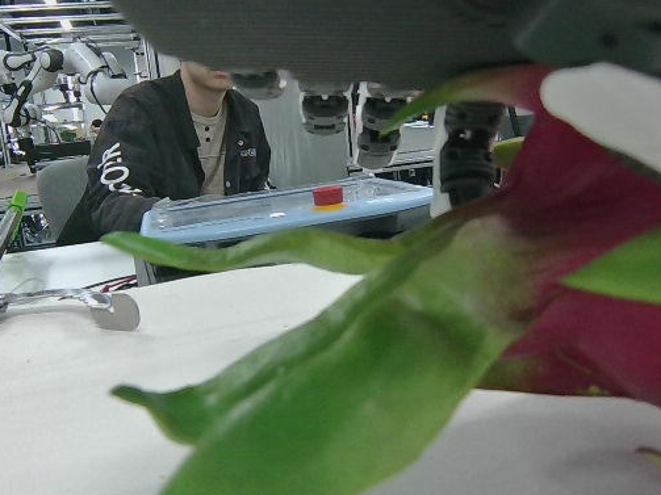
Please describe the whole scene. A pinkish-red fruit with long green scales fills much of the close foreground above a white tabletop, with parts of a robotic hand over it. Behind the table's far side, a person in a dark jacket sits near a blue bin with a clear top. White robot arms and metal framing can be seen in the background on the left.
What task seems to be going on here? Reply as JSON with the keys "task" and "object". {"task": "a robot hand is reaching for or handling an object at a table", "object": "a pinkish-red fruit with green leafy scales, like a dragon fruit"}
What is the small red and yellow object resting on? It is on top of the blue bin with the clear cover.
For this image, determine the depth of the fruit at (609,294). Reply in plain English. It's roughly 106 millimetres from the lens.
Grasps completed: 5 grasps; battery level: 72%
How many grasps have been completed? 5 grasps
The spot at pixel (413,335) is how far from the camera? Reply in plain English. About 117 millimetres from the camera.
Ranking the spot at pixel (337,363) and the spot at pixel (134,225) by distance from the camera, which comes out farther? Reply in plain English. The spot at pixel (134,225) is farther.
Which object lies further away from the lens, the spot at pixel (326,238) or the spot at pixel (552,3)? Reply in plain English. I'd go with the spot at pixel (326,238).
